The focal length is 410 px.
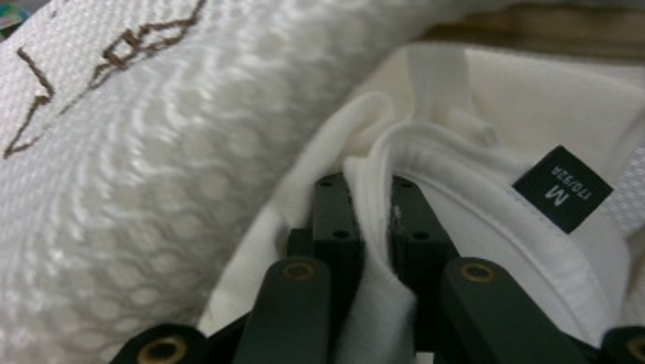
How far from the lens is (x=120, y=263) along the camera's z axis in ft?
0.21

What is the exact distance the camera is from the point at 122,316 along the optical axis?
6.5cm

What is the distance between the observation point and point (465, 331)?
0.06 meters

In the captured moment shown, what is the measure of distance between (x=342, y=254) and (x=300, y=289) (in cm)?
1.5

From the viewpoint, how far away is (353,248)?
80 millimetres

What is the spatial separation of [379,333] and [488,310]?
23mm

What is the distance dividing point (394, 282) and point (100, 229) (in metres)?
0.05

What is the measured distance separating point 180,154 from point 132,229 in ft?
0.04

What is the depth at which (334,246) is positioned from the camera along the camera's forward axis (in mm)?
79

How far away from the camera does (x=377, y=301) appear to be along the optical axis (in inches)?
3.08

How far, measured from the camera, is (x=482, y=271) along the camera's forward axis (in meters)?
0.07

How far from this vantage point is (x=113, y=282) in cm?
6.3

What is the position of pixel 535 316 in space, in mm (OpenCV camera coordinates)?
(32, 20, 60)

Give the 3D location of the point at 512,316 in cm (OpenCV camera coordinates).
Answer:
(2.8, 2.0, 6.0)

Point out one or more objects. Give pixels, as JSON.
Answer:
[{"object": "cream mesh laundry bag", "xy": [165, 143]}, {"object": "white garment collar", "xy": [495, 209]}]

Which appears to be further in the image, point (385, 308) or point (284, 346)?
point (385, 308)
